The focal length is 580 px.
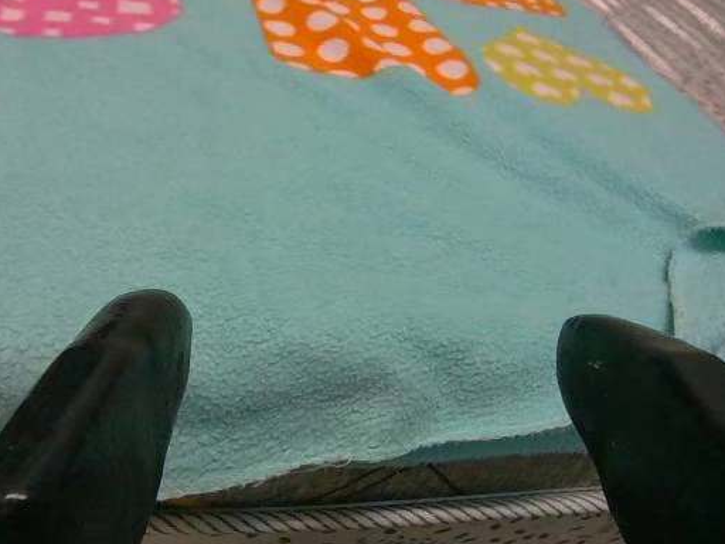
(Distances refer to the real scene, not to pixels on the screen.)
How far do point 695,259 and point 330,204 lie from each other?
17.1cm

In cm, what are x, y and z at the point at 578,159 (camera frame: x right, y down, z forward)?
(11.7, -6.1, 32.3)

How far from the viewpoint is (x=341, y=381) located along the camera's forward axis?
0.599ft

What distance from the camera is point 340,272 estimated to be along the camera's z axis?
21.1cm

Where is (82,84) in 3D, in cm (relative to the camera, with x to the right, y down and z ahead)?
(-12.4, -8.3, 25.5)

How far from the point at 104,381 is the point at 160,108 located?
0.216 metres

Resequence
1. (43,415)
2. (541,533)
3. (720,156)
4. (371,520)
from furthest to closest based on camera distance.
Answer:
(720,156) > (541,533) > (371,520) > (43,415)

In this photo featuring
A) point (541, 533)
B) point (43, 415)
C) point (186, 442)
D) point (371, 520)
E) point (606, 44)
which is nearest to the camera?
point (43, 415)

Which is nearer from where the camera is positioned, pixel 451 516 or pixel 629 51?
pixel 451 516

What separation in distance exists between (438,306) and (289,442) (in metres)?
0.072

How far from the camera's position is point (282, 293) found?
7.73 inches

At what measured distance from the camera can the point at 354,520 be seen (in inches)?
8.62

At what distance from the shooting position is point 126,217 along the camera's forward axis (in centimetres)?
20.3

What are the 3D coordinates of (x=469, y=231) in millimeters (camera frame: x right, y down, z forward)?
(45, -17, 249)

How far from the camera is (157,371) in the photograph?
0.082 m

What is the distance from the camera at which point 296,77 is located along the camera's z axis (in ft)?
1.011

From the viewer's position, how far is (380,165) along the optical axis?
0.269m

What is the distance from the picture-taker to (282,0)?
369mm

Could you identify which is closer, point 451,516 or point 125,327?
point 125,327

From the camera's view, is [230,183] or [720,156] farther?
[720,156]

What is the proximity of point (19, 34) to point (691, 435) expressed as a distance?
0.314 meters
